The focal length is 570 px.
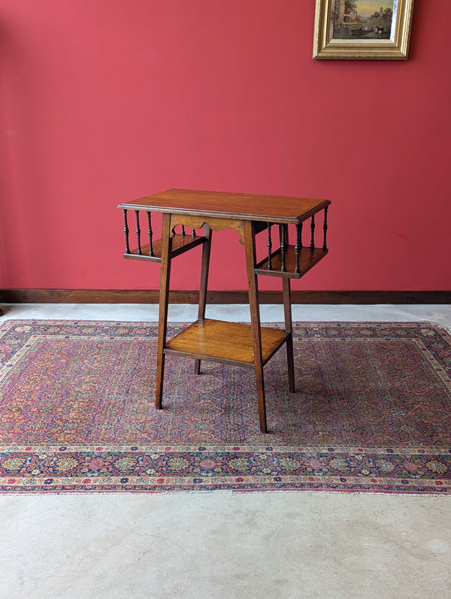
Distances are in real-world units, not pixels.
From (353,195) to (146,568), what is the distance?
10.3ft

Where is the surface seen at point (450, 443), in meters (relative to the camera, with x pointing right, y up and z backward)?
(1.07, -0.69, -2.72)

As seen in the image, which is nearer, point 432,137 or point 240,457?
point 240,457

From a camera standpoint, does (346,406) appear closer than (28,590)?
No

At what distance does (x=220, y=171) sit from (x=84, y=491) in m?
2.67

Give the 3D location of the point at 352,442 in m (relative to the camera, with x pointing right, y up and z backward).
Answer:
(0.60, -0.68, -2.73)

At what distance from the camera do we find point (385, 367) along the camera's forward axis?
3467 millimetres

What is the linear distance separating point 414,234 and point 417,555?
2.84 m

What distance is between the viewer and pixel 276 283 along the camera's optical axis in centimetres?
453

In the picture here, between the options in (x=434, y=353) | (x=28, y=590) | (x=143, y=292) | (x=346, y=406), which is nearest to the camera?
(x=28, y=590)

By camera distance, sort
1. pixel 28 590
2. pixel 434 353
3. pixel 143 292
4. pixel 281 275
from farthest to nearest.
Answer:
pixel 143 292
pixel 434 353
pixel 281 275
pixel 28 590

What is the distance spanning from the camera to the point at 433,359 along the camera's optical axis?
358cm

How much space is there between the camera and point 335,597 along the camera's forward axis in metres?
1.89

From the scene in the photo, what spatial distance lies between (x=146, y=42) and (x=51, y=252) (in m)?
1.73

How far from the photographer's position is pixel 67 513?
2.28m

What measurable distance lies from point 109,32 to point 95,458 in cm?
300

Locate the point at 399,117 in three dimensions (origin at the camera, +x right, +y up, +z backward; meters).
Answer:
(1.27, 1.33, -4.17)

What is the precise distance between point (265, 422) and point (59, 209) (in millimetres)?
2563

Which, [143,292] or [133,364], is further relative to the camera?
[143,292]

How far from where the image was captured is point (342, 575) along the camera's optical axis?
1.97 metres

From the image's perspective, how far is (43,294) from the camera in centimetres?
458

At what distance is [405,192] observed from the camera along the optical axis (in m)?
4.31

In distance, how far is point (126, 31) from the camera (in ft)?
13.3
